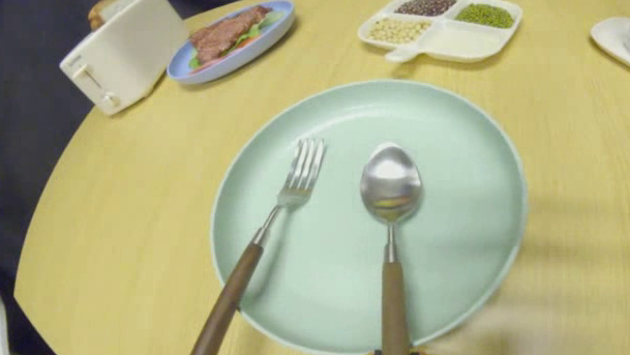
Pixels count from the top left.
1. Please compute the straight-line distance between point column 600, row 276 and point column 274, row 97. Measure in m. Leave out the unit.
0.336
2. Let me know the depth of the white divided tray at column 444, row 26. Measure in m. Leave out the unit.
0.310
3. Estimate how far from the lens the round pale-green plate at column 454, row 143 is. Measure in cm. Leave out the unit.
21.7
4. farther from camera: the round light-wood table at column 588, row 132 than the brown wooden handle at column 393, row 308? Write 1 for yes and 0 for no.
1
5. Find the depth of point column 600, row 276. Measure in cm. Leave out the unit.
13.4
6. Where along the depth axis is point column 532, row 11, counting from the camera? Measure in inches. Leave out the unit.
12.3
